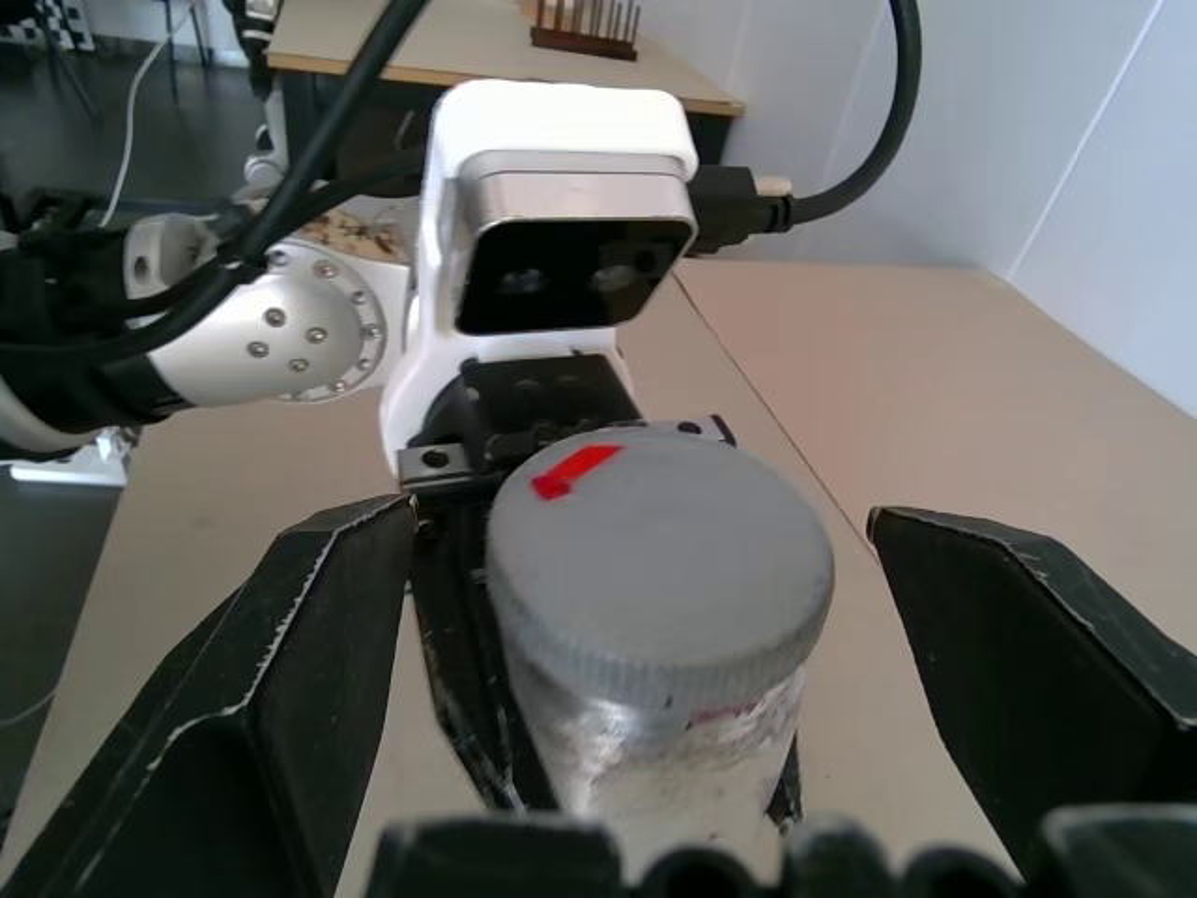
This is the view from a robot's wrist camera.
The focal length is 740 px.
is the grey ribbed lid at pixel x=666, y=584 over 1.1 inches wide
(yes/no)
Yes
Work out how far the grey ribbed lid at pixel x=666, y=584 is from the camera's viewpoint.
3.4 inches
